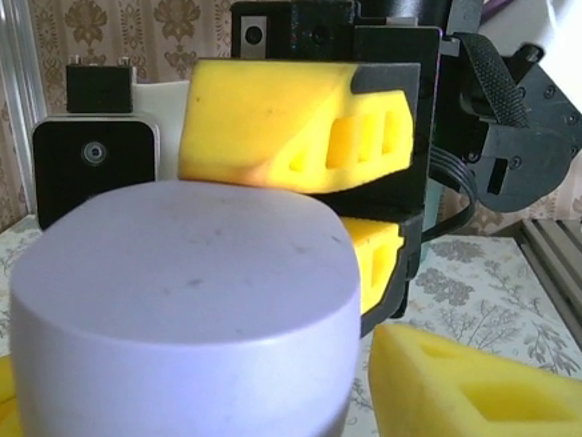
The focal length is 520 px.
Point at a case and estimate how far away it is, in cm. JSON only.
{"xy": [184, 337], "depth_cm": 4.4}
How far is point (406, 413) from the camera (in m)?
0.072
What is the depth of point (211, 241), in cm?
6.2
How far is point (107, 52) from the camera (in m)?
0.770
